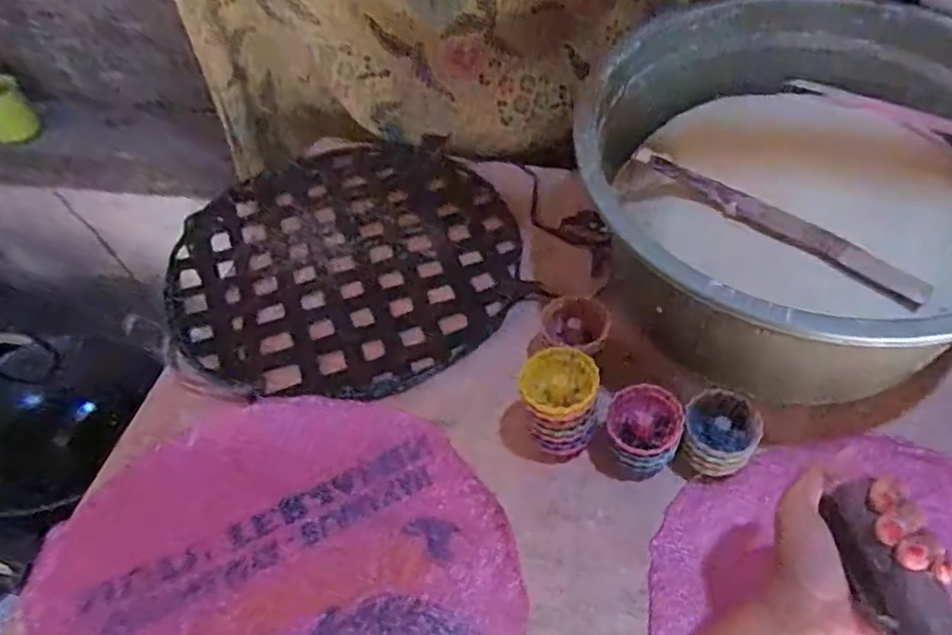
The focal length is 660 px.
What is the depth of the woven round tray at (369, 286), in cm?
69.3
